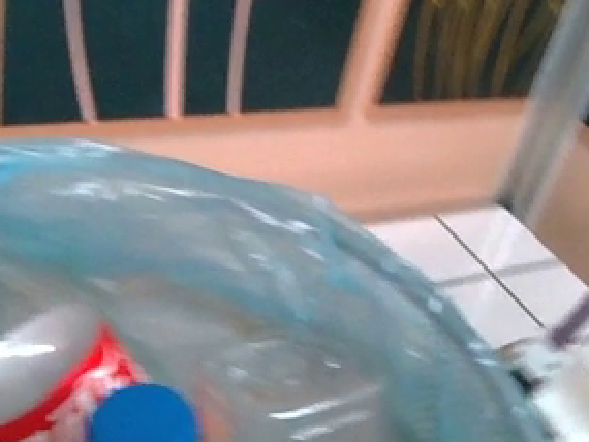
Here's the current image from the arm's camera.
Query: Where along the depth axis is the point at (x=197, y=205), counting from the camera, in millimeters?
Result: 301 millimeters
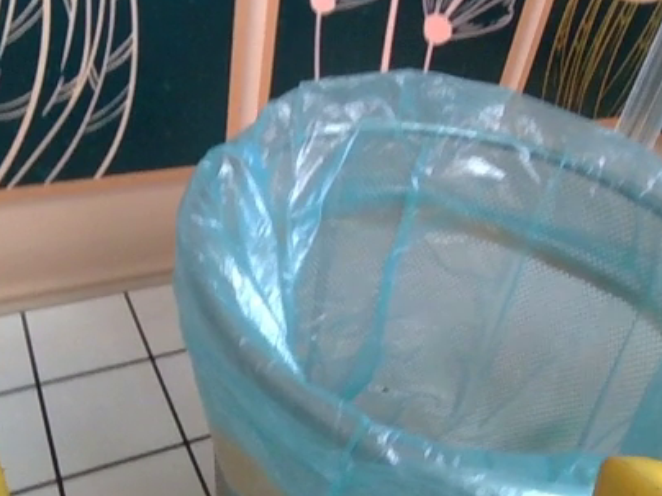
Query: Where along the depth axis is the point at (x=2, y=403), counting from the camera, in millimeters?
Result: 518 millimeters
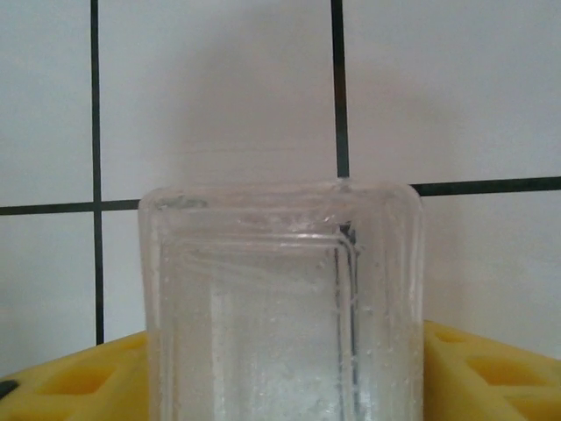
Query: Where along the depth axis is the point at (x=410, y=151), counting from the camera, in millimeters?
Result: 108 millimeters
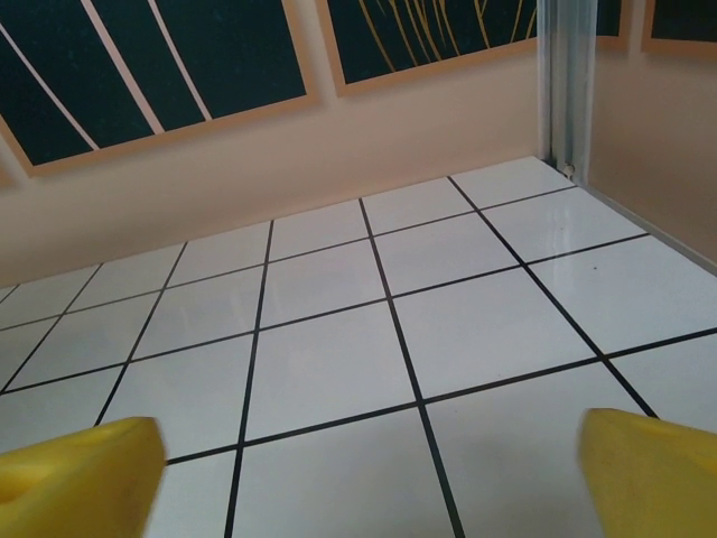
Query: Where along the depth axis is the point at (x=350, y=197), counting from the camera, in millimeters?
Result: 532 millimeters
